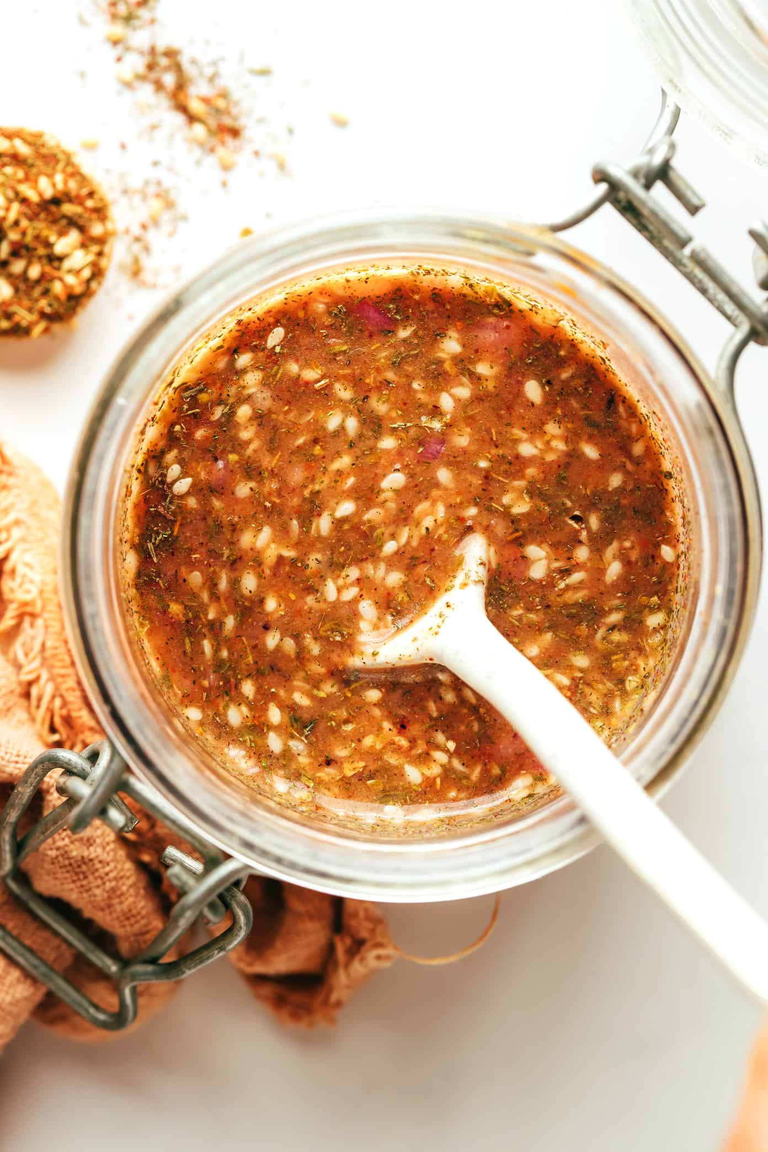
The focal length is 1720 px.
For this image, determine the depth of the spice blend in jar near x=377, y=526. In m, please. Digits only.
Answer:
0.230
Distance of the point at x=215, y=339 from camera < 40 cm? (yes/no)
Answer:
Yes.
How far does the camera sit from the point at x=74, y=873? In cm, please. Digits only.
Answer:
24.9
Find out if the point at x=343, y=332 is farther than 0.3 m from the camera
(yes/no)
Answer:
No.
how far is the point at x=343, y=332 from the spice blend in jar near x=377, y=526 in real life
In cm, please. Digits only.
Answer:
2.6
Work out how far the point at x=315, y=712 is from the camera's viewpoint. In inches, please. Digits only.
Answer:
9.2
